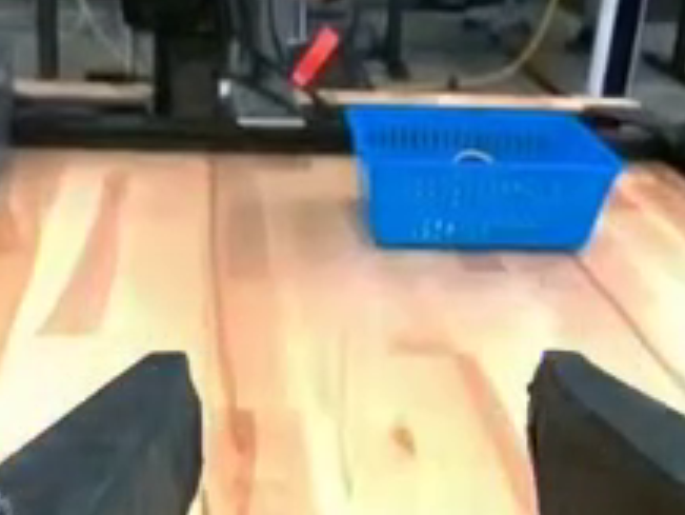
<question>How do the surface at (x=358, y=124) and the surface at (x=437, y=314) compare, which is closer to the camera? Return JSON.</question>
<answer>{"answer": "surface at (x=437, y=314)"}</answer>
<question>Give me the range from the camera to the surface at (x=288, y=513). (in inches) Return JSON.</question>
<answer>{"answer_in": 14.7}</answer>
<question>Is the surface at (x=512, y=121) less than 42 inches out from the lens? Return JSON.</question>
<answer>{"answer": true}</answer>
<question>Camera-to-surface at (x=465, y=282) range (inches)? Return JSON.</question>
<answer>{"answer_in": 22.5}</answer>
<question>distance camera the surface at (x=655, y=58)
(in inches) Return JSON.</question>
<answer>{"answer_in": 182.3}</answer>
<question>Distance from camera to the surface at (x=664, y=121): does it exceed 20 inches? Return JSON.</question>
<answer>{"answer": true}</answer>
<question>Please give distance of the surface at (x=437, y=314) from the surface at (x=512, y=121). (in inches) Return JSON.</question>
<answer>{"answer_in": 8.1}</answer>
<question>How far is the surface at (x=655, y=58) away from the surface at (x=288, y=513) (inches)? Return JSON.</question>
<answer>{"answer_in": 180.6}</answer>
